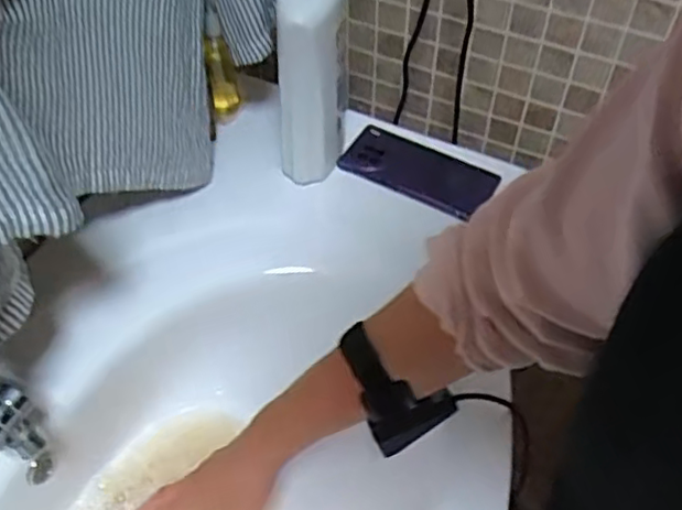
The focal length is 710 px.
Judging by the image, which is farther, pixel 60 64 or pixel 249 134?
pixel 249 134

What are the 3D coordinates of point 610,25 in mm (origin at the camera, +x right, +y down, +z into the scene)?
(295, -251, 776)

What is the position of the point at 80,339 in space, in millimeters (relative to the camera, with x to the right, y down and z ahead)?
(-249, 81, 678)

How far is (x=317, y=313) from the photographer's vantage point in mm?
758

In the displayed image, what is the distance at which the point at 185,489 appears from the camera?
23.99 inches

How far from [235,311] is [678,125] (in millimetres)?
521

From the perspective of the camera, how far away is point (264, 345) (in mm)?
752

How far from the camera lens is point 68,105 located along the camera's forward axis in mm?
600

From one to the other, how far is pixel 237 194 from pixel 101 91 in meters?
0.194

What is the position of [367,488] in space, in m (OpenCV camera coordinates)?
(0.022, 0.199, 0.609)

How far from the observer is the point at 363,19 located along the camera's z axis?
0.913m

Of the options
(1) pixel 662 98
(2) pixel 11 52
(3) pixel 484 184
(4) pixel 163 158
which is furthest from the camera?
(3) pixel 484 184

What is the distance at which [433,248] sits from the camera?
1.520ft

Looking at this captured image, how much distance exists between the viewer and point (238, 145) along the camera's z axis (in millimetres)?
834

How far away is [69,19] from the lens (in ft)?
1.874

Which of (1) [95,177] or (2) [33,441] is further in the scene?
(1) [95,177]

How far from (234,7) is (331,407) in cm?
39.5

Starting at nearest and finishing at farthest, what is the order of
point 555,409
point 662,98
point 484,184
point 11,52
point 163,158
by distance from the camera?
point 662,98
point 11,52
point 555,409
point 163,158
point 484,184

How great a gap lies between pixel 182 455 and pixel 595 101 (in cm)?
61.8

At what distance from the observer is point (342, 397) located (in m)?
0.537

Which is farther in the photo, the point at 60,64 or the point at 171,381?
the point at 171,381

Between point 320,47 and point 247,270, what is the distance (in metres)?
0.235

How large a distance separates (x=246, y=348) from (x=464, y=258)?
36.5 cm
